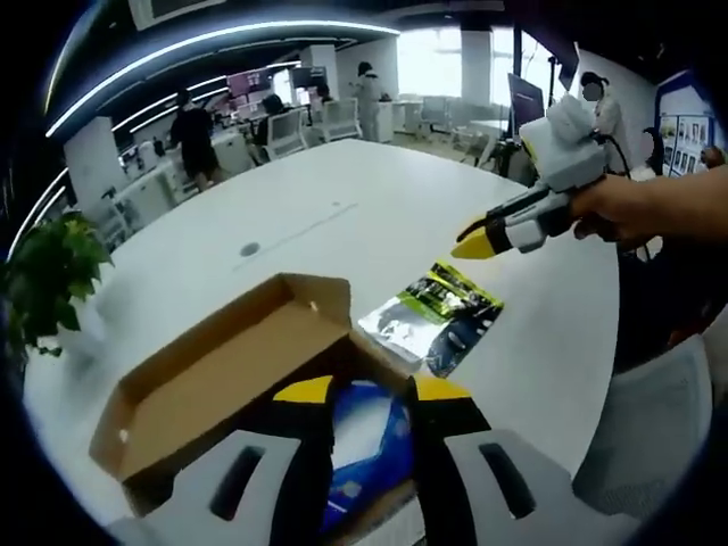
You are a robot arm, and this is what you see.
Distance, the shoe box at [216, 381] to the foil pouch at [438, 319]? 25.9 cm
How much deeper does the foil pouch at [438, 319] sit in the image than the shoe box at [216, 381]? 10.5 cm
Between the point at [529, 257] and the white table at [341, 193], which is further from where the shot was taken? the white table at [341, 193]
